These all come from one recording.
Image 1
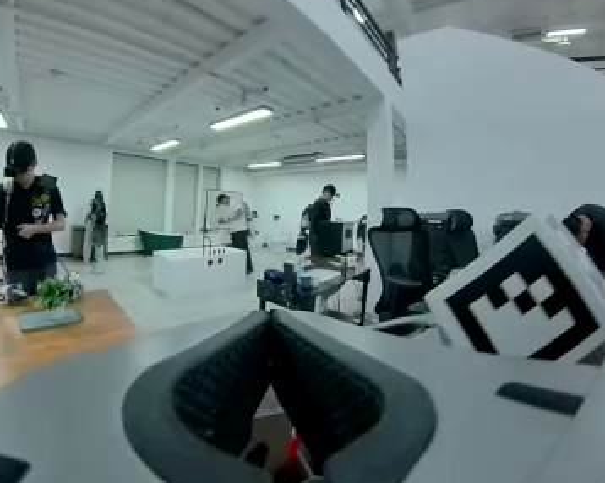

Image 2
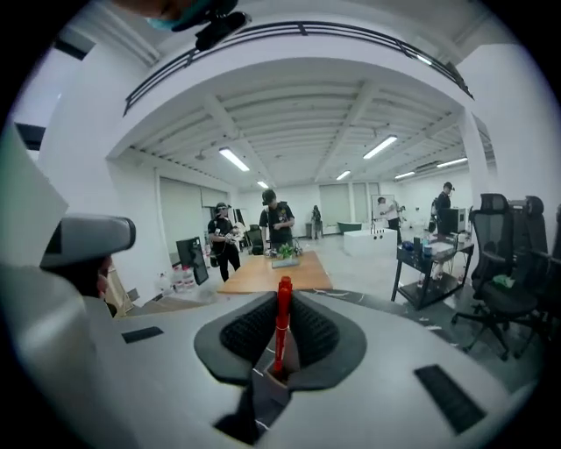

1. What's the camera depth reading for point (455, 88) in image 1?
Close to 3.15 meters.
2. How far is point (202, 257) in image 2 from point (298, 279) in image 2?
Close to 2.87 meters.
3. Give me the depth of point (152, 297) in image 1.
Somewhere near 3.61 meters.
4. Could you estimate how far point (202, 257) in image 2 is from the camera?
3.05 meters or so.
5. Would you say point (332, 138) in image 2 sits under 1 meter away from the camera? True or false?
false
